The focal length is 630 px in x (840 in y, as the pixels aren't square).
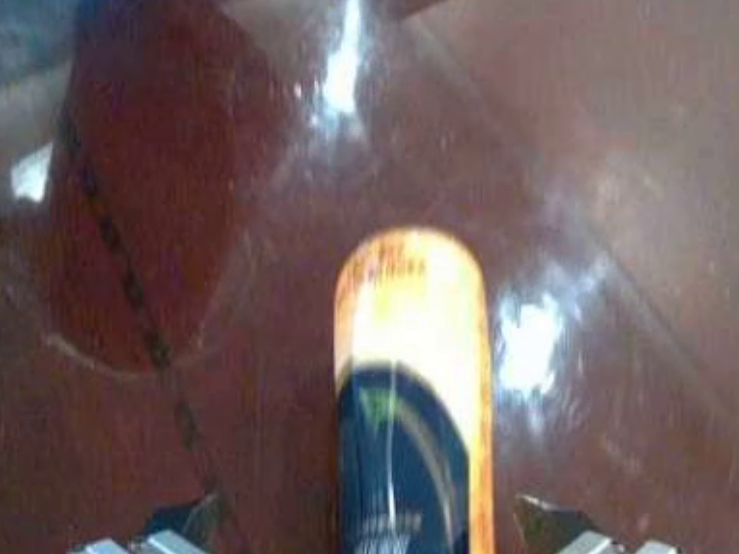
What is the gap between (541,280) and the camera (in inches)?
12.70

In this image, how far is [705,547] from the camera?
26.8 centimetres

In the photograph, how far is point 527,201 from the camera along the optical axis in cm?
34.5

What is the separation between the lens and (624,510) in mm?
271

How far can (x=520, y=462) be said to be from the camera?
0.278 m

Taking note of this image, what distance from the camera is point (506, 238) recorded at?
334 millimetres

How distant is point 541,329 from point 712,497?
0.295 feet

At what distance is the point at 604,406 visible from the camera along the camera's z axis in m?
0.292

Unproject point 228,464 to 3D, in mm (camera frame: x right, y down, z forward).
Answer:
(-59, 58, 256)

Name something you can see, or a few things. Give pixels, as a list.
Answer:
- bottle (408, 394)

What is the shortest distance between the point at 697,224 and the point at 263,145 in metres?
0.238

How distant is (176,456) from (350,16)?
0.801 ft

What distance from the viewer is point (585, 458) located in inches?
11.04

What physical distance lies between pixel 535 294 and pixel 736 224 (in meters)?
0.123

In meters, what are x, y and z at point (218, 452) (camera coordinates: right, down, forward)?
(-0.064, 0.055, 0.258)
